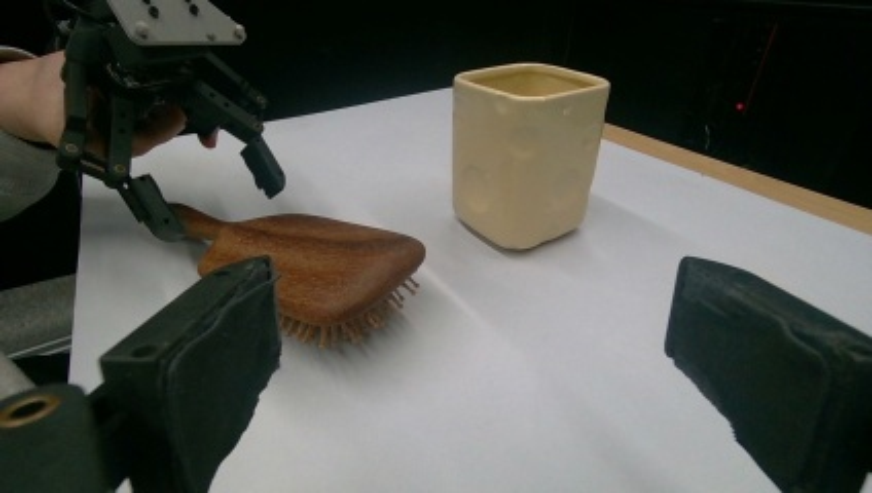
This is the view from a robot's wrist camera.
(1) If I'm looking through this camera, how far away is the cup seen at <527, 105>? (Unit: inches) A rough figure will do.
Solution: 10 in
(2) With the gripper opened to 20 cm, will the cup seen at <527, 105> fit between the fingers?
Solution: Yes
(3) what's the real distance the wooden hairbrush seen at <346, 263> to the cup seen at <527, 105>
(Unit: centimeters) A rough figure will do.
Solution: 13 cm
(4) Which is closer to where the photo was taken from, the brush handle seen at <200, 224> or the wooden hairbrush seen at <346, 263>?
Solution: The wooden hairbrush
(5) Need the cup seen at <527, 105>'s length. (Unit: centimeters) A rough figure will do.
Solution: 14 cm
